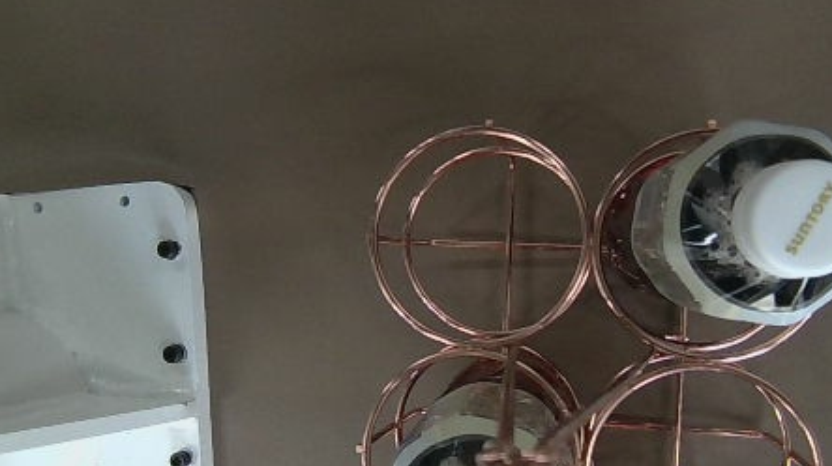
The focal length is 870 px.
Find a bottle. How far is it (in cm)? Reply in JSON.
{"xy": [748, 225], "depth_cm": 26.0}
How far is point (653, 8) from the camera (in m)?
0.430
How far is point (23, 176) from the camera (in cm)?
52.7
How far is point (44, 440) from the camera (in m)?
0.409
